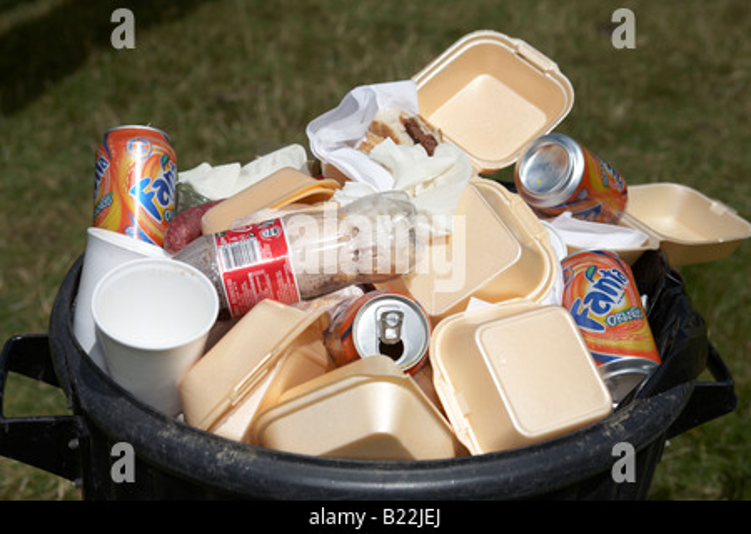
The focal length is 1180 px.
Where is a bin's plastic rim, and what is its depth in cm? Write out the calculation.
Location: (341, 473)
Edges: (70, 403), (661, 438)
Span in the image = √((661 - 70)² + (438 - 403)²) = 592 px
True span ≈ 39.8 cm
Distance from the camera = focal length · true span / span in the image = 1180 · 39.8 / 592 = 79.3 cm
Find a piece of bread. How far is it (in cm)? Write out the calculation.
Location: (399, 130)
Edges: (367, 129), (439, 132)
Span in the image = √((439 - 367)² + (132 - 129)²) = 72 px
True span ≈ 6.6 cm
Distance from the camera = focal length · true span / span in the image = 1180 · 6.6 / 72 = 108.2 cm
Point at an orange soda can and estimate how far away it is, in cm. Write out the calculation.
Location: (609, 319)
Edges: (584, 251), (636, 386)
Span in the image = √((636 - 584)² + (386 - 251)²) = 145 px
True span ≈ 11.3 cm
Distance from the camera = focal length · true span / span in the image = 1180 · 11.3 / 145 = 92.0 cm
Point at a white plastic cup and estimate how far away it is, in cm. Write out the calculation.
Location: (154, 326)
Edges: (151, 404), (156, 259)
Span in the image = √((156 - 151)² + (404 - 259)²) = 145 px
True span ≈ 11.0 cm
Distance from the camera = focal length · true span / span in the image = 1180 · 11.0 / 145 = 89.5 cm
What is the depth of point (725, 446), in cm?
132.8
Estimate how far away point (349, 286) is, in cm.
96.7
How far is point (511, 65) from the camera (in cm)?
118.5
